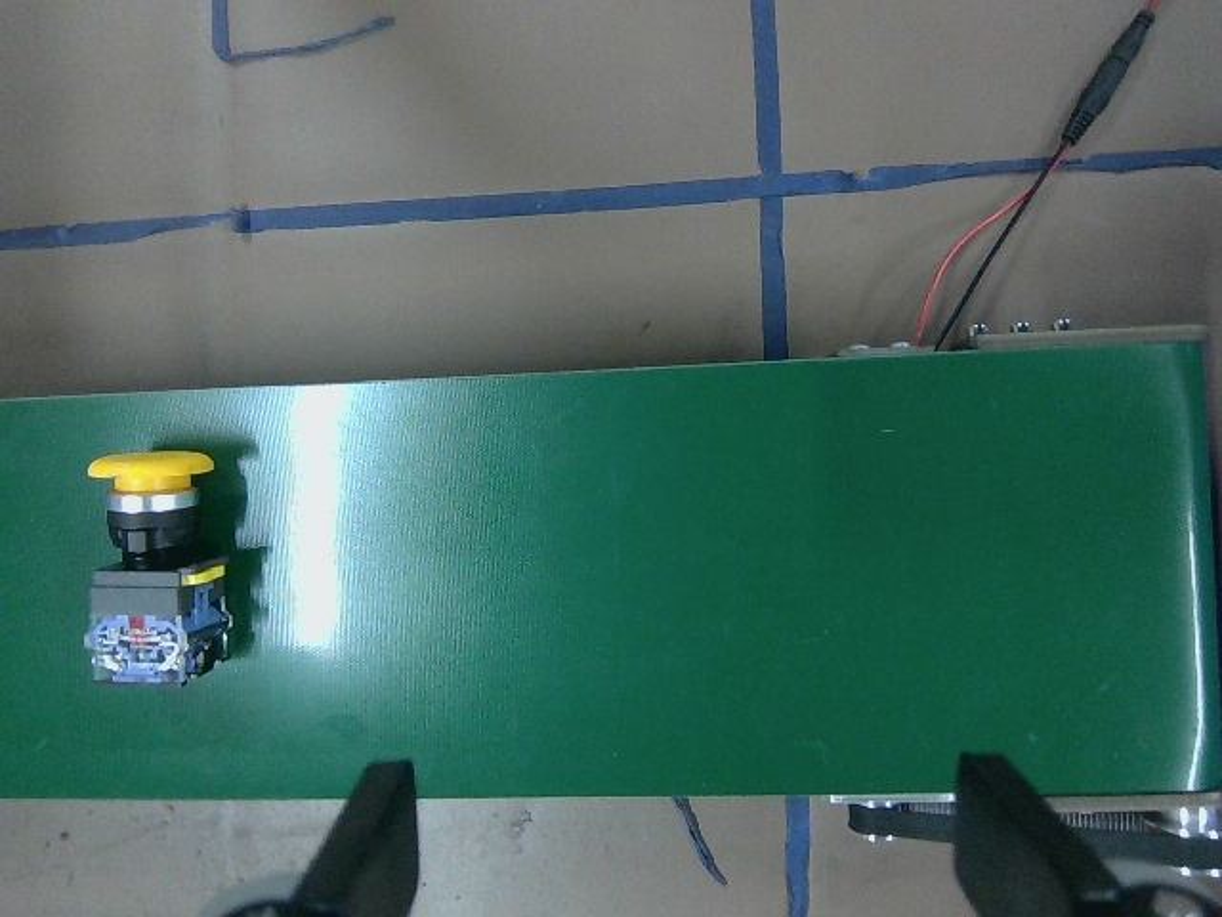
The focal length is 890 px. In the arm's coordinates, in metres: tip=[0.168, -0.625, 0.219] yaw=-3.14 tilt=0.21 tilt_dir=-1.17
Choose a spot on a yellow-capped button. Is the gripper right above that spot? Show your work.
Yellow-capped button: pixel (142, 472)
Where the gripper would land: (688, 657)
Offset right in the image ≈ -0.188 m
Offset up in the image ≈ 0.068 m
Image right, in the arm's axes = (cos(yaw), sin(yaw)) = (cos(-3.14), sin(-3.14)) = (-1.000, -0.002)
Image up, in the arm's axes = (-sin(yaw), cos(yaw)) = (0.002, -1.000)
Move = offset right · image right + offset up · image up = -0.188 · (-1.000, -0.002) + 0.068 · (0.002, -1.000) = (0.188, -0.068) m
New position = tip + move = (0.168, -0.625) + (0.188, -0.068) = (0.356, -0.693) m
Distance to move = √(0.188² + (-0.068)²) = 0.200 m
Lined up (within 0.02 m)? 0.200 ≥ 0.02, so no
